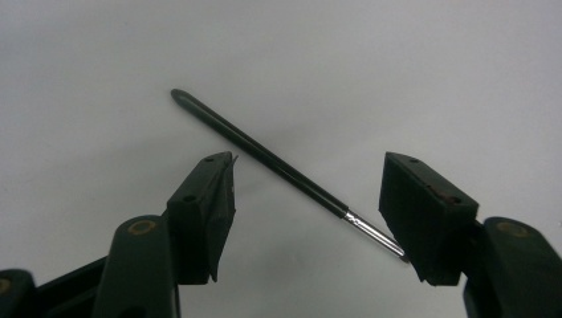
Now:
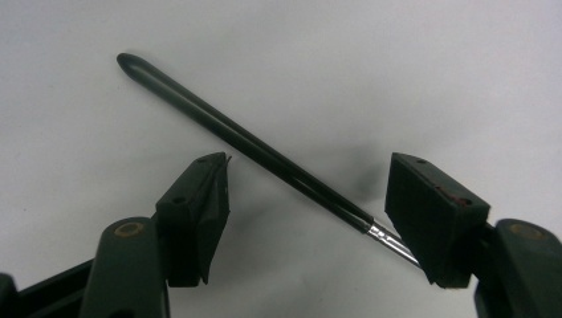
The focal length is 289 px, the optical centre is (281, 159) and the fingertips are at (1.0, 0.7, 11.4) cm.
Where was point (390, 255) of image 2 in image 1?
[362, 236]
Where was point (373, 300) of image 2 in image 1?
[351, 274]
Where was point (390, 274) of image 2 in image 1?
[363, 253]
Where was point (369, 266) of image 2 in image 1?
[346, 246]
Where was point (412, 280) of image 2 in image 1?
[382, 259]
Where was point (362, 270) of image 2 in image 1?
[341, 250]
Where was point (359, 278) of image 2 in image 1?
[340, 256]
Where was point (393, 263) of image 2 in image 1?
[363, 242]
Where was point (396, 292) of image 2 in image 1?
[369, 268]
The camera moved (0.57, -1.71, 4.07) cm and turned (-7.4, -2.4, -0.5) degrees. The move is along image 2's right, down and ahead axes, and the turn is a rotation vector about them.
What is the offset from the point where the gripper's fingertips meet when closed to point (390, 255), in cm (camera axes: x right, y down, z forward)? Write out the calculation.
Same point in image 1: (362, 236)
Lens distortion: small
With the camera's turn undone = (362, 236) rotated by (7.4, 2.4, 0.5) degrees = (372, 199)
Disparity in y = 199 - 255 = -56 px
Pixels from centre = 199 - 159 = 40 px
Depth = (focal length * move down - pixels from centre * move ahead) / disparity = (289 * (-1.71) - 40 * 4.07) / (-56) = (-494.19 - 162.8) / (-56) = -656.99 / (-56) = 11.7 cm
Right of the camera = (x - centre x) * depth / focal length = (390 - 281) * 11.7 / 289 = 4.4 cm
Down from the camera = (y - centre y) * depth / focal length = (255 - 159) * 11.7 / 289 = 3.9 cm
From the fingertips = (right, down, depth) - fingertips = (4.4, 3.9, 11.7) - (1.0, 0.7, 11.4) = (3.4, 3.2, 0.3) cm
Between the fingers? no
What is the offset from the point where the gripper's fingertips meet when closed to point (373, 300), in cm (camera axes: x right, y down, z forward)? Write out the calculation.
Same point in image 1: (351, 274)
Lens distortion: small
With the camera's turn undone = (351, 274) rotated by (7.4, 2.4, 0.5) degrees = (360, 234)
Disparity in y = 234 - 300 = -66 px
Pixels from centre = 234 - 159 = 75 px
Depth = (focal length * move down - pixels from centre * move ahead) / disparity = (289 * (-1.71) - 75 * 4.07) / (-66) = (-494.19 - 305.25) / (-66) = -799.44 / (-66) = 12.1 cm
Right of the camera = (x - centre x) * depth / focal length = (373 - 281) * 12.1 / 289 = 3.9 cm
Down from the camera = (y - centre y) * depth / focal length = (300 - 159) * 12.1 / 289 = 5.9 cm
From the fingertips = (right, down, depth) - fingertips = (3.9, 5.9, 12.1) - (1.0, 0.7, 11.4) = (2.9, 5.2, 0.7) cm
Between the fingers? no
